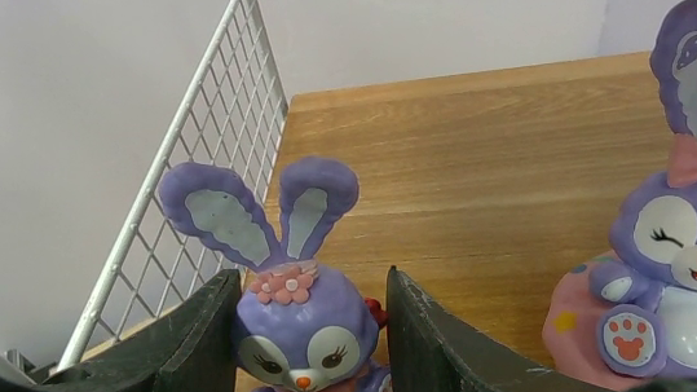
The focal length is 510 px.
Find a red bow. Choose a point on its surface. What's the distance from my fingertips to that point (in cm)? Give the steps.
Where the fingertips would meet: at (313, 281), depth ≈ 14.9 cm
Red bow: at (693, 161), depth ≈ 11.5 cm
Ahead = object depth − fingertip depth = 11.5 − 14.9 = -3.4 cm
Right of the fingertips ≈ 8.8 cm
Down from the fingertips ≈ -3.1 cm
Distance = √(ahead² + right² + down²) = √((-3.4)² + 8.8² + (-3.1)²) = 9.9 cm
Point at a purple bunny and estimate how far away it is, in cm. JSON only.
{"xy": [305, 331], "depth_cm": 11.1}
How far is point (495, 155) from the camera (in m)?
0.208
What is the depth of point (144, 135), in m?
0.421
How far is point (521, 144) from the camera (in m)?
0.209
